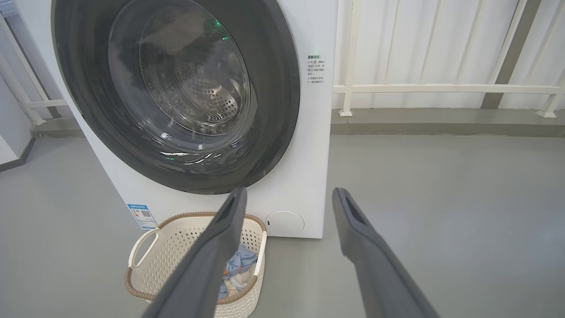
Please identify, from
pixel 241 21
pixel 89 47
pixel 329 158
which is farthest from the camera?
pixel 329 158

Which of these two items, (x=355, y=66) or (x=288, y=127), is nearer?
(x=288, y=127)

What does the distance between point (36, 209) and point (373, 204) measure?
128.9cm

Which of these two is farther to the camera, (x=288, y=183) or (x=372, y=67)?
(x=372, y=67)

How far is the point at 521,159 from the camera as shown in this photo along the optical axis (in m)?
0.89

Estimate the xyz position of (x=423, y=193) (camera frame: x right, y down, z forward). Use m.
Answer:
(0.511, 0.129, 0.765)

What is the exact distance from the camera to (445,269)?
52.3 cm

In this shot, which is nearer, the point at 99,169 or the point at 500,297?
the point at 500,297

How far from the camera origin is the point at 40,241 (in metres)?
0.69

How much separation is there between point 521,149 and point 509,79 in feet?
1.48

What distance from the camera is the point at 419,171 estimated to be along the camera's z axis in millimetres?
879

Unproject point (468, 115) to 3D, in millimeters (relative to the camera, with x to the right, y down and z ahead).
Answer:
(1060, -235, 1195)

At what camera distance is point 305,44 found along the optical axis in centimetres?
35.5

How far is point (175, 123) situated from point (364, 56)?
1046 mm

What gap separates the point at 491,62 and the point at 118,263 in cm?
181.3

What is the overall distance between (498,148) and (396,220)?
775 millimetres

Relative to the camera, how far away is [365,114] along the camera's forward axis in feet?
4.21

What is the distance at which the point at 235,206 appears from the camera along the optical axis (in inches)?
3.51

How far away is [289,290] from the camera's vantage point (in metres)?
0.51

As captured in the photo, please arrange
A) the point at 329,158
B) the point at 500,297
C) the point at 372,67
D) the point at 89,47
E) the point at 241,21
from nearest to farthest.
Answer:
the point at 241,21, the point at 89,47, the point at 500,297, the point at 329,158, the point at 372,67

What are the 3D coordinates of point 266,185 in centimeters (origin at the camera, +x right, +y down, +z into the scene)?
(-3.2, 6.6, 52.2)

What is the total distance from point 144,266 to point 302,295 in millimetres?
359

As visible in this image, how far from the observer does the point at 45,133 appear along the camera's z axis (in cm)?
143.8
